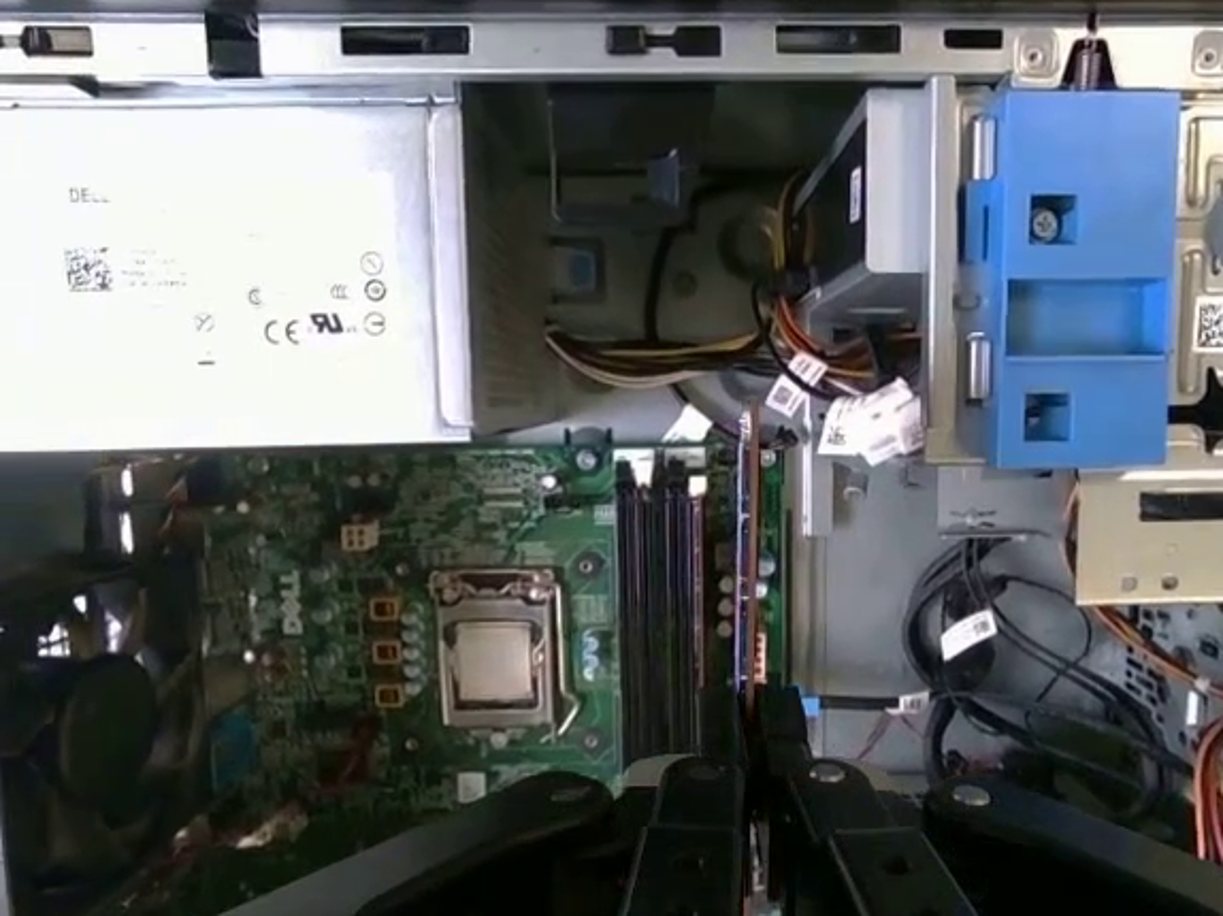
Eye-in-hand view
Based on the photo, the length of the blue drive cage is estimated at 8.1 centimeters.
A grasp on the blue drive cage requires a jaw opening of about 4.5 centimeters.
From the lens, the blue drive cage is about 18.5 centimeters away.
